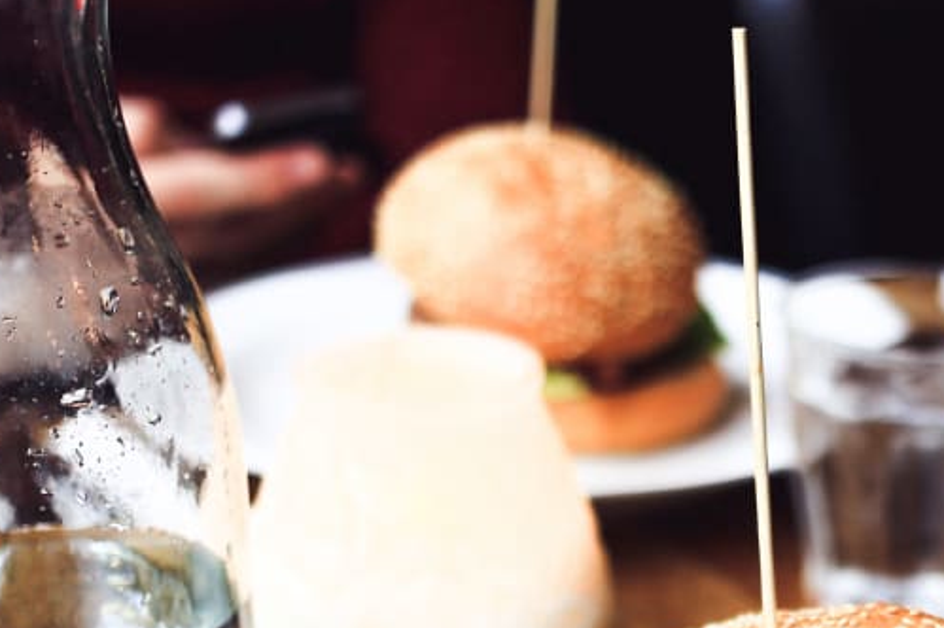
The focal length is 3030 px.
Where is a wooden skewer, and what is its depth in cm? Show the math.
Position in the image: (753, 328)
Edge pixels: (736, 29), (767, 613)
Size in the image = √((767 - 736)² + (613 - 29)²) = 585 px
Actual size ≈ 12.4 cm
Depth = focal length · actual size / size in the image = 3030 · 12.4 / 585 = 64.2 cm
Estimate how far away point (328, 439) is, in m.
0.76
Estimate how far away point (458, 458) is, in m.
0.76
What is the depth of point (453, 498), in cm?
76.0
